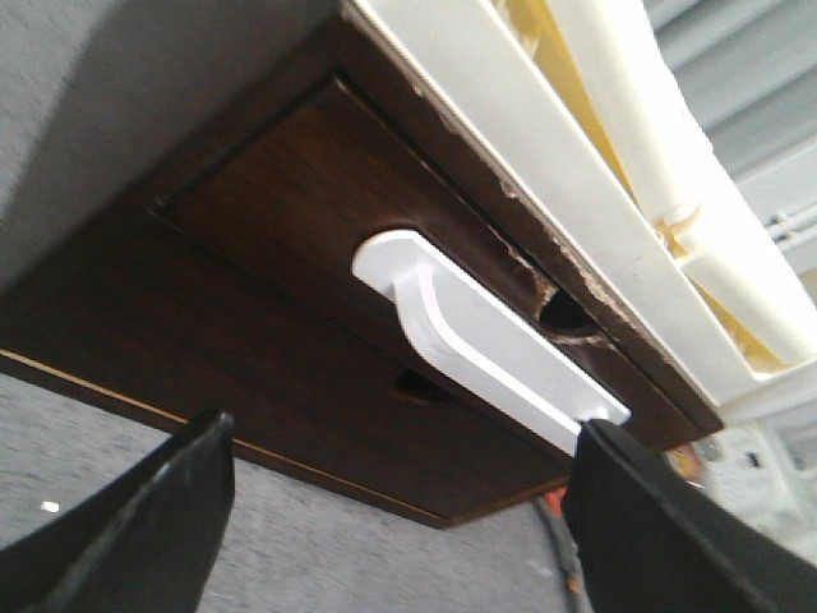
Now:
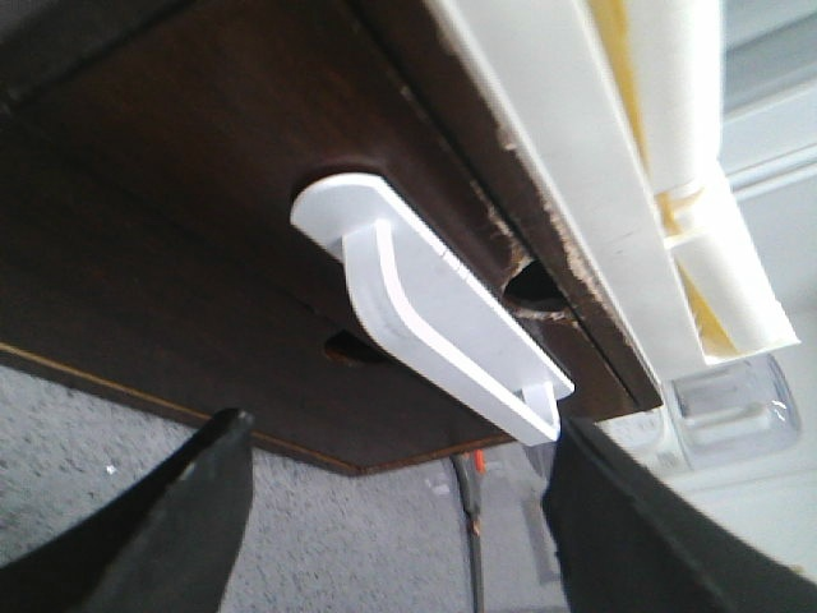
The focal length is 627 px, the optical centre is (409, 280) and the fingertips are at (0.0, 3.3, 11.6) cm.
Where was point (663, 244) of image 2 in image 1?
[673, 264]
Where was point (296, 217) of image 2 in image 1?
[356, 270]
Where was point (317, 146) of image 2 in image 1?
[367, 213]
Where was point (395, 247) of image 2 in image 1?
[436, 286]
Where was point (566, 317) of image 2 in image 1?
[601, 340]
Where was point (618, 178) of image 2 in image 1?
[612, 210]
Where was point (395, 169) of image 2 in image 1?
[426, 223]
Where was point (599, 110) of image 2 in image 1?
[583, 160]
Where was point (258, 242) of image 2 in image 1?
[330, 294]
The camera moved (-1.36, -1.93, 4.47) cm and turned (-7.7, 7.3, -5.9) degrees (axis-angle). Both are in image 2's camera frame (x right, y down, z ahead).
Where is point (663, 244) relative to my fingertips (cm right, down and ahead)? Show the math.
In image 1: (673, 264)
Lens distortion: small
With the camera's turn undone = (673, 264) rotated by (7.7, -7.3, 5.9) degrees = (590, 204)
Parallax in x = 590 - 663 = -73 px
Pixels from centre = 590 - 409 = 181 px
Depth = (focal length * move right - pixels from centre * move ahead) / parallax = (627 * (-1.36) - 181 * 4.47) / (-73) = (-852.72 - 809.07) / (-73) = -1661.79 / (-73) = 22.8 cm
Right of the camera = (x - centre x) * depth / focal length = (663 - 409) * 22.8 / 627 = 9.2 cm
Down from the camera = (y - centre y) * depth / focal length = (244 - 280) * 22.8 / 627 = -1.3 cm
Offset = (right, down, depth) - fingertips = (9.2, -1.3, 22.8) - (0.0, 3.3, 11.6) = (9.2, -4.6, 11.2) cm
Between the fingers? no
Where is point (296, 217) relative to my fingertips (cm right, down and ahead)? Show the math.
In image 1: (356, 270)
Lens distortion: small
With the camera's turn undone = (356, 270) rotated by (7.7, -7.3, 5.9) degrees = (279, 174)
Parallax in y = 174 - 217 = -43 px
Pixels from centre = 174 - 280 = -106 px
Depth = (focal length * move down - pixels from centre * move ahead) / parallax = (627 * (-1.93) - (-106) * 4.47) / (-43) = (-1210.11 - (-473.82)) / (-43) = -736.29 / (-43) = 17.1 cm
Right of the camera = (x - centre x) * depth / focal length = (296 - 409) * 17.1 / 627 = -3.1 cm
Down from the camera = (y - centre y) * depth / focal length = (217 - 280) * 17.1 / 627 = -1.7 cm
Offset = (right, down, depth) - fingertips = (-3.1, -1.7, 17.1) - (0.0, 3.3, 11.6) = (-3.1, -5.0, 5.5) cm
Between the fingers? no
